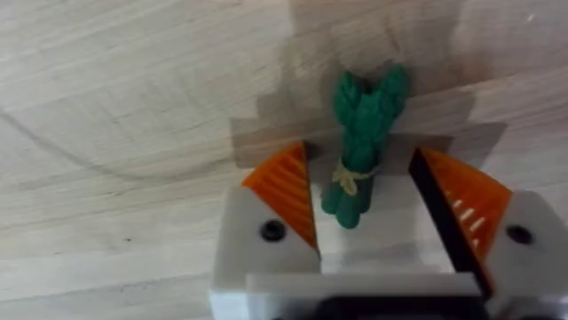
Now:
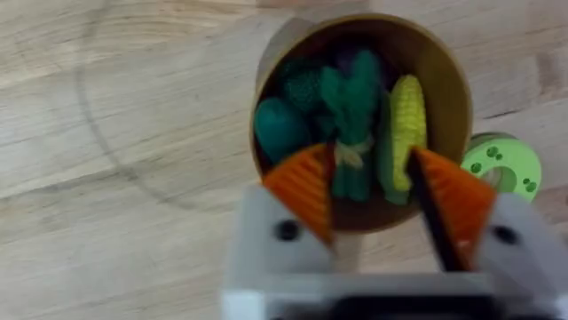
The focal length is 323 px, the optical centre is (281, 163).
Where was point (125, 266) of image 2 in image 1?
[66, 67]
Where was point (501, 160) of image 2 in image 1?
out of view
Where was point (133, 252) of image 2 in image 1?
[73, 35]
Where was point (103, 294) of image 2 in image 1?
[41, 122]
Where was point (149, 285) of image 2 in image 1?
[122, 108]
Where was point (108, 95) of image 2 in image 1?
out of view
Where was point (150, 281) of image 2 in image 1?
[121, 100]
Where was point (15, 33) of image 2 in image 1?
out of view
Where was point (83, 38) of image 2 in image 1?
out of view
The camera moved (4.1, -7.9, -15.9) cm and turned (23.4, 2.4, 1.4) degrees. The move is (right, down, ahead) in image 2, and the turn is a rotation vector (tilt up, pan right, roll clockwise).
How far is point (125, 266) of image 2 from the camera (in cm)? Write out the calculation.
Same point in image 1: (66, 67)
Lens distortion: small
With the camera's turn undone = (66, 67) rotated by (-23.4, -2.4, -1.4) degrees = (53, 206)
Parallax in x = 53 - 125 = -72 px
Pixels from centre = 53 - 281 = -228 px
Depth = (focal length * move right - pixels from centre * move ahead) / parallax = (323 * 4.1 - (-228) * (-15.9)) / (-72) = (1324.3 - 3625.2) / (-72) = -2300.9 / (-72) = 32.0 cm
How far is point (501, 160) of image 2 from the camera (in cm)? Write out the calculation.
Same point in image 1: out of view, so can't triangulate
Depth ≈ 30.5 cm
